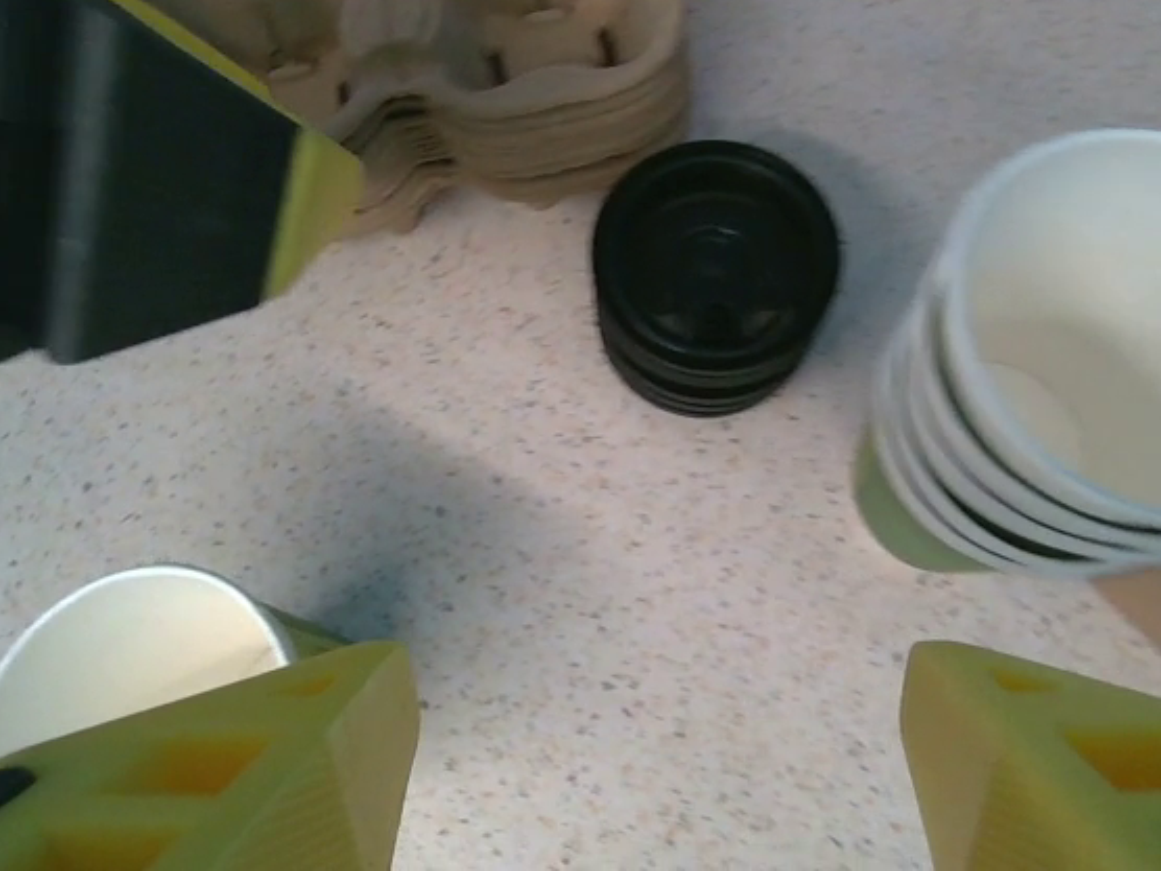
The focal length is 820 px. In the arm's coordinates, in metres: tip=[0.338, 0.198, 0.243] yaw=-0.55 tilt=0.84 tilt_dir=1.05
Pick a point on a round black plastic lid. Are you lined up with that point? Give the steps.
Round black plastic lid: pixel (715, 243)
Spot straight below the gripper: (676, 696)
Gap right in the image ≈ 0.020 m
Gap up in the image ≈ 0.163 m
Image right, in the arm's axes = (cos(yaw), sin(yaw)) = (cos(-0.55), sin(-0.55)) = (0.853, -0.523)
Image up, in the arm's axes = (-sin(yaw), cos(yaw)) = (0.523, 0.853)
Move = gap right × image right + gap up × image up = 0.020 × (0.853, -0.523) + 0.163 × (0.523, 0.853) = (0.102, 0.129) m
Goal = tip + move = (0.338, 0.198) + (0.102, 0.129) = (0.440, 0.327) m
Distance to move = √(0.102² + 0.129²) = 0.164 m
Lined up (within 0.02 m)? 0.164 ≥ 0.02, so no
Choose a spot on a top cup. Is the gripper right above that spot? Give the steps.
Top cup: pixel (1124, 270)
Spot straight below the gripper: (676, 696)
Gap right in the image ≈ 0.111 m
Gap up in the image ≈ 0.093 m
Image right, in the arm's axes = (cos(yaw), sin(yaw)) = (cos(-0.55), sin(-0.55)) = (0.853, -0.523)
Image up, in the arm's axes = (-sin(yaw), cos(yaw)) = (0.523, 0.853)
Move = gap right × image right + gap up × image up = 0.111 × (0.853, -0.523) + 0.093 × (0.523, 0.853) = (0.143, 0.021) m
Goal = tip + move = (0.338, 0.198) + (0.143, 0.021) = (0.481, 0.219) m
Distance to move = √(0.143² + 0.021²) = 0.145 m
Lined up (within 0.02 m)? 0.145 ≥ 0.02, so no
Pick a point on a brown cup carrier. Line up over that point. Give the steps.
Brown cup carrier: pixel (498, 51)
Spot straight below the gripper: (676, 696)
Gap right in the image ≈ -0.067 m
Gap up in the image ≈ 0.247 m
Image right, in the arm's axes = (cos(yaw), sin(yaw)) = (cos(-0.55), sin(-0.55)) = (0.853, -0.523)
Image up, in the arm's axes = (-sin(yaw), cos(yaw)) = (0.523, 0.853)
Move = gap right × image right + gap up × image up = -0.067 × (0.853, -0.523) + 0.247 × (0.523, 0.853) = (0.072, 0.246) m
Goal = tip + move = (0.338, 0.198) + (0.072, 0.246) = (0.410, 0.444) m
Distance to move = √(0.072² + 0.246²) = 0.256 m
Lined up to begin with (within 0.02 m)? 0.256 ≥ 0.02, so no
